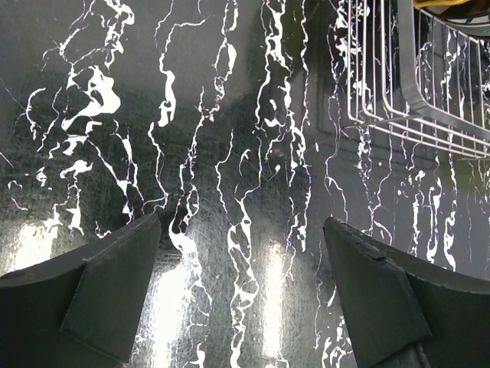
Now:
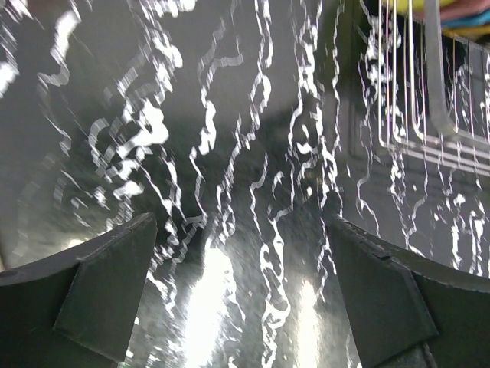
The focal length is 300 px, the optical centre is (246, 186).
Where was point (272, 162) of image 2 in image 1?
[239, 137]
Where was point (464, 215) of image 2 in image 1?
[424, 189]
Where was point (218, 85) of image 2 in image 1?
[177, 49]
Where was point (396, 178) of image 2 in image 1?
[363, 153]
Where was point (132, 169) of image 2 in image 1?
[77, 142]
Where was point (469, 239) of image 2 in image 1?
[428, 213]
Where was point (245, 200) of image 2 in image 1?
[210, 179]
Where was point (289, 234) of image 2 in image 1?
[256, 213]
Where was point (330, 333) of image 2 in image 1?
[299, 311]
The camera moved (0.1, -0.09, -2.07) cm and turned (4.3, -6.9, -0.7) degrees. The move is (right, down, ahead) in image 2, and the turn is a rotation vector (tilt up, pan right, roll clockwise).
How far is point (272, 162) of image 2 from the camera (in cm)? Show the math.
Match in image 1: (239, 137)
Lens distortion: small
Corrected for the turn = (239, 137) rotated by (-4.3, 6.9, 0.7) degrees = (276, 160)
Parallax in x = 276 - 272 = 4 px, too small to triangulate
Estimated depth ≈ 31.5 cm
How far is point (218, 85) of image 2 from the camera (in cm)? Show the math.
Match in image 1: (177, 49)
Lens distortion: small
Corrected for the turn = (177, 49) rotated by (-4.3, 6.9, 0.7) degrees = (217, 77)
Parallax in y = 77 - 85 = -8 px, too small to triangulate
Estimated depth ≈ 30.9 cm
